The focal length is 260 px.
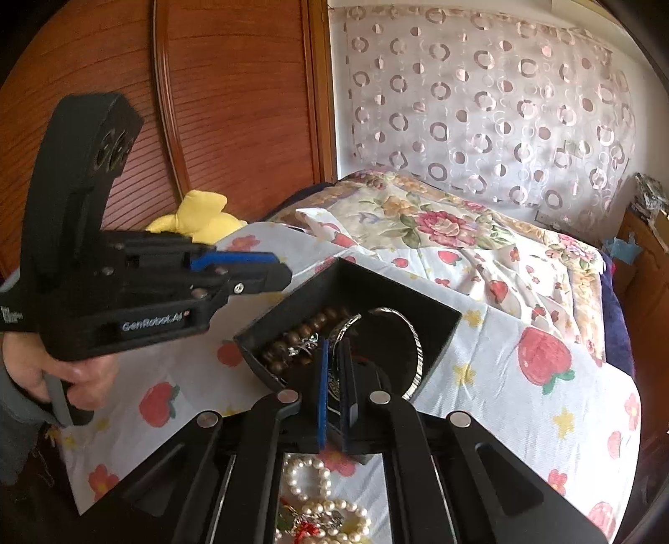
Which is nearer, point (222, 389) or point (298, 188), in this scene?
point (222, 389)

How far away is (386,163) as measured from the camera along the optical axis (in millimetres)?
1938

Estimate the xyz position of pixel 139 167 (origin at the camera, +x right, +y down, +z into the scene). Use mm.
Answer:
(-600, -354, 568)

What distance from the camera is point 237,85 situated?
68.4 cm

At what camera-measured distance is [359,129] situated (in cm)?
187.3

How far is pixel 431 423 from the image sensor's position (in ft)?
0.23

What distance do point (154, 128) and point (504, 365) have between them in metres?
0.98

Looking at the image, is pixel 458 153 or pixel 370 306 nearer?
pixel 370 306

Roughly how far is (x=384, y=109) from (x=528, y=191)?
124.4 cm

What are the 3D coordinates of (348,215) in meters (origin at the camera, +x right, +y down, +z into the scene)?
(0.059, -0.251, 0.952)

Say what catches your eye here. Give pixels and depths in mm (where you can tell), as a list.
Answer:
- silver bangle (420, 352)
- black open box (376, 288): 227 mm
- brown bead bracelet (292, 339)

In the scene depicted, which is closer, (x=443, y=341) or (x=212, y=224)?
(x=443, y=341)

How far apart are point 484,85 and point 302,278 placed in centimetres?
185.3

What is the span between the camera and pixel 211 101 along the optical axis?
25.26 inches

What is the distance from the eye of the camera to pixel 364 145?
194.7cm

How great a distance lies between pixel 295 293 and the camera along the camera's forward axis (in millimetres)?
217

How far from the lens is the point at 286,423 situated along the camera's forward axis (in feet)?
0.23

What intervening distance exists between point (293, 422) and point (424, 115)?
203.2cm
